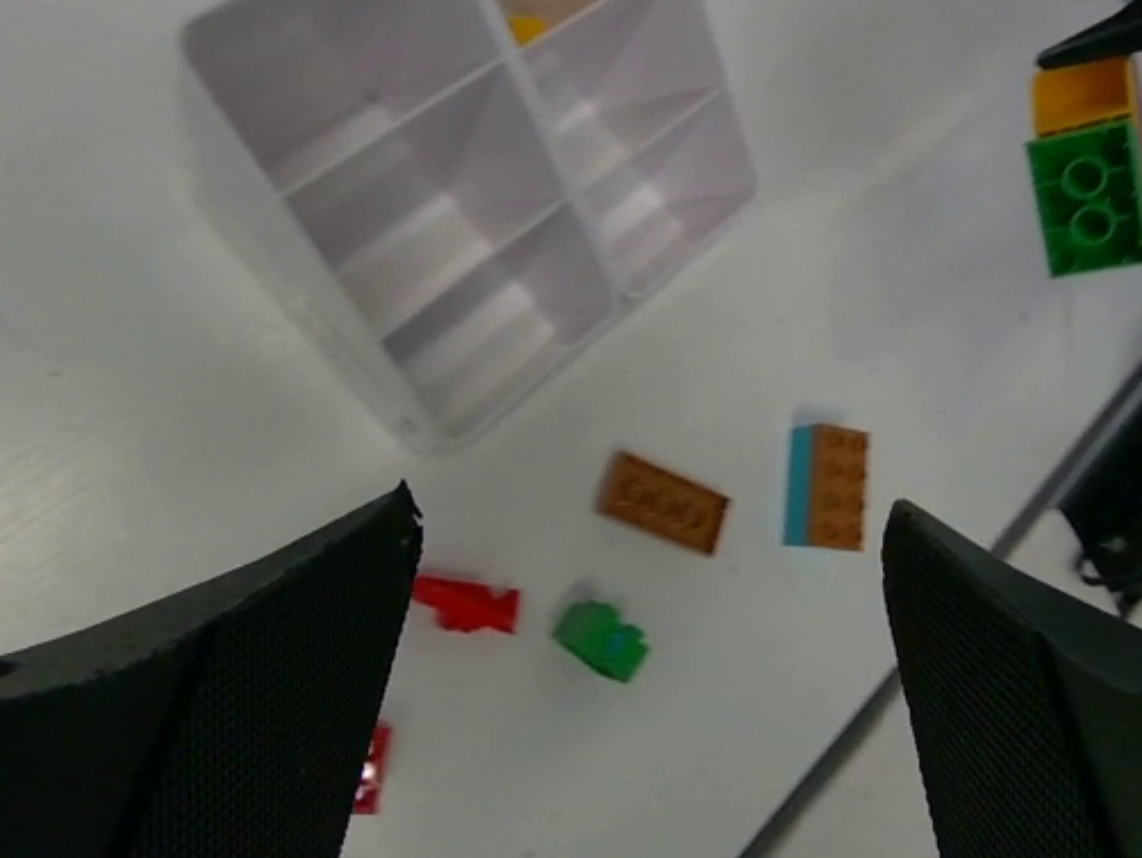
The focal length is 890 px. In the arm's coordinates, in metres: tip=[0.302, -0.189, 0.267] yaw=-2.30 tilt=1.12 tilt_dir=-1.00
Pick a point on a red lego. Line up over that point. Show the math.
Red lego: pixel (467, 606)
Going straight down, the gripper lands at: (369, 536)
Offset right in the image ~ 0.039 m
Offset up in the image ~ -0.029 m
Image right, in the arm's axes = (cos(yaw), sin(yaw)) = (cos(-2.30), sin(-2.30)) = (-0.666, -0.746)
Image up, in the arm's axes = (-sin(yaw), cos(yaw)) = (0.746, -0.666)
Move = offset right * image right + offset up * image up = 0.039 * (-0.666, -0.746) + (-0.029) * (0.746, -0.666) = (-0.048, -0.010) m
New position = tip + move = (0.302, -0.189) + (-0.048, -0.010) = (0.254, -0.199) m
Length of the move = sqrt((-0.048)**2 + (-0.010)**2) = 0.049 m
Already lined up (within 0.02 m)? 0.049 >= 0.02, so no
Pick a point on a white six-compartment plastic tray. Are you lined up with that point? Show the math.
White six-compartment plastic tray: pixel (451, 196)
Going straight down, the gripper lands at: (369, 536)
Offset right in the image ~ 0.024 m
Offset up in the image ~ 0.153 m
Image right, in the arm's axes = (cos(yaw), sin(yaw)) = (cos(-2.30), sin(-2.30)) = (-0.666, -0.746)
Image up, in the arm's axes = (-sin(yaw), cos(yaw)) = (0.746, -0.666)
Move = offset right * image right + offset up * image up = 0.024 * (-0.666, -0.746) + 0.153 * (0.746, -0.666) = (0.098, -0.120) m
New position = tip + move = (0.302, -0.189) + (0.098, -0.120) = (0.400, -0.309) m
Length of the move = sqrt(0.098**2 + (-0.120)**2) = 0.155 m
Lined up (within 0.02 m)? 0.155 >= 0.02, so no
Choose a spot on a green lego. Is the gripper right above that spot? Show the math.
Green lego: pixel (1095, 212)
Going straight down, the gripper lands at: (369, 536)
Offset right in the image ~ 0.189 m
Offset up in the image ~ 0.107 m
Image right, in the arm's axes = (cos(yaw), sin(yaw)) = (cos(-2.30), sin(-2.30)) = (-0.666, -0.746)
Image up, in the arm's axes = (-sin(yaw), cos(yaw)) = (0.746, -0.666)
Move = offset right * image right + offset up * image up = 0.189 * (-0.666, -0.746) + 0.107 * (0.746, -0.666) = (-0.046, -0.212) m
New position = tip + move = (0.302, -0.189) + (-0.046, -0.212) = (0.256, -0.401) m
Length of the move = sqrt((-0.046)**2 + (-0.212)**2) = 0.217 m
Lined up (within 0.02 m)? 0.217 >= 0.02, so no
